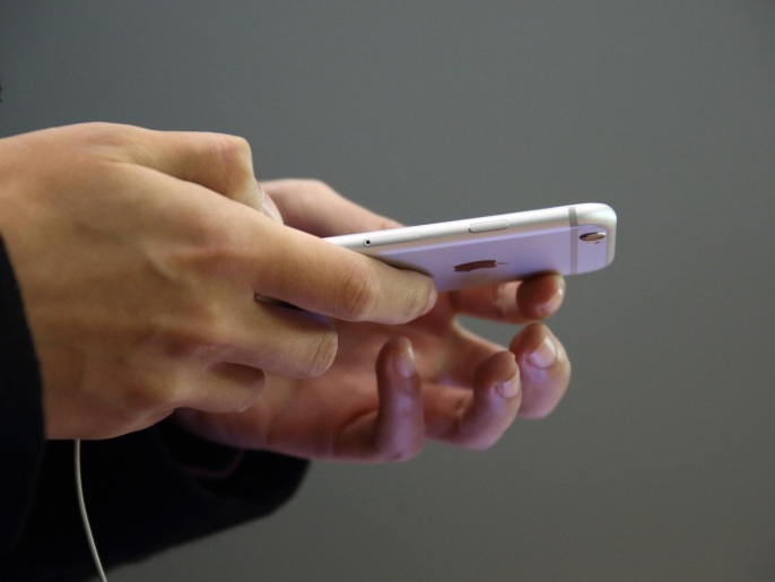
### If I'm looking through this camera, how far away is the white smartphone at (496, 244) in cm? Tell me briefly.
About 28.9cm from the camera.

